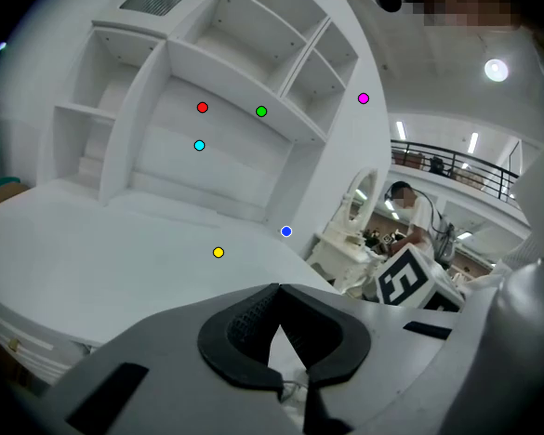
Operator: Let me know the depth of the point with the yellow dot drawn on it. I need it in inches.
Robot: Approx. 15.2 inches.
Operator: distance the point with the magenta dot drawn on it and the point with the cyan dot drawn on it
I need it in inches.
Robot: Approx. 55.5 inches.
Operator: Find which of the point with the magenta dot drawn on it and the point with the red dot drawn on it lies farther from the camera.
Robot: The point with the magenta dot drawn on it.
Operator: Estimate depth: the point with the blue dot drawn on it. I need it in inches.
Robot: Approx. 27.0 inches.
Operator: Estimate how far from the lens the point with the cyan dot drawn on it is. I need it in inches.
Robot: Approx. 21.6 inches.
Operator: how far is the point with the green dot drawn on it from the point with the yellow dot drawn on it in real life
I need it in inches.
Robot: Approx. 23.2 inches.
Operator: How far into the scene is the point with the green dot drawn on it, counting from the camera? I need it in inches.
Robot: Approx. 20.6 inches.
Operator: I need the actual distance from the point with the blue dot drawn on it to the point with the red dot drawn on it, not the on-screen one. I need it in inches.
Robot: Approx. 27.5 inches.
